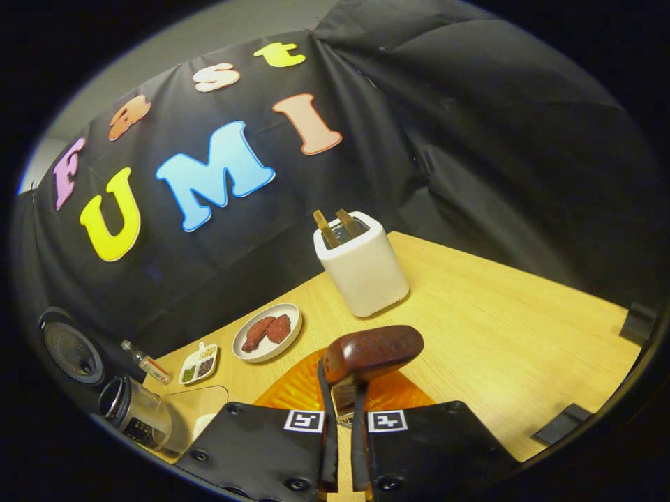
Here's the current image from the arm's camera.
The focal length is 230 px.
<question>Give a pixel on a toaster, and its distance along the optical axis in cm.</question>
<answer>361,273, 36.0 cm</answer>
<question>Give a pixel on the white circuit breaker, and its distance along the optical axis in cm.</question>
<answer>I'd need a view that shows the white circuit breaker, and this one doesn't.</answer>
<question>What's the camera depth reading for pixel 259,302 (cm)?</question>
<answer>Roughly 75.2 cm</answer>
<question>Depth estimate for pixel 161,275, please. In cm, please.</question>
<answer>Roughly 62.0 cm</answer>
